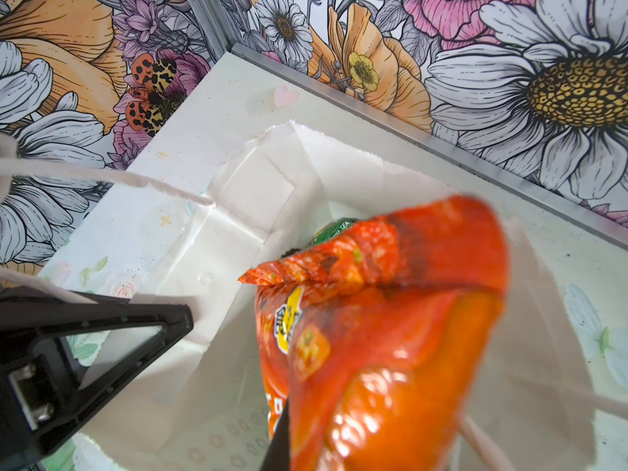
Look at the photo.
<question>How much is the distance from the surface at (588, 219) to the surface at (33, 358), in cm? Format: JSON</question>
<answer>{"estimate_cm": 56.3}</answer>
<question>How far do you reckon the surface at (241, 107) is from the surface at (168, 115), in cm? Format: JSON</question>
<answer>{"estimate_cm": 20.6}</answer>
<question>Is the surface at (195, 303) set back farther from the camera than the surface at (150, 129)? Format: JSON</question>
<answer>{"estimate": false}</answer>
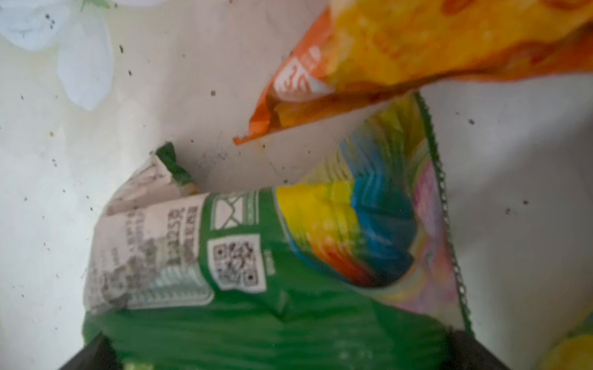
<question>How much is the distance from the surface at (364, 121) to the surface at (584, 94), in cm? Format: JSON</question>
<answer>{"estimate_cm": 7.0}</answer>
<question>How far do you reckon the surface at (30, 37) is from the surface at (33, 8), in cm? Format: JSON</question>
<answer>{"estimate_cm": 1.3}</answer>
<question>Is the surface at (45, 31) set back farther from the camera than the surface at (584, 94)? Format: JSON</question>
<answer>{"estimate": true}</answer>
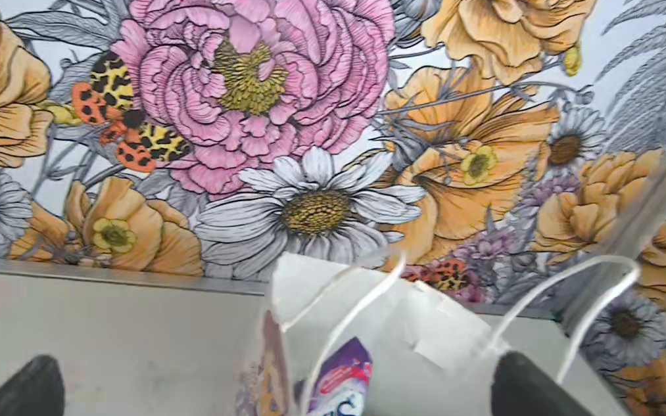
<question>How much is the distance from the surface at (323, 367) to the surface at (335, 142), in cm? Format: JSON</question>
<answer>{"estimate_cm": 34.4}</answer>
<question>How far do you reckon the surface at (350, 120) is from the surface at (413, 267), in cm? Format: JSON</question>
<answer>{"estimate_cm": 30.6}</answer>
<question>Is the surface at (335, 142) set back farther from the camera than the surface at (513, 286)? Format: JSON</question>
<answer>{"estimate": false}</answer>
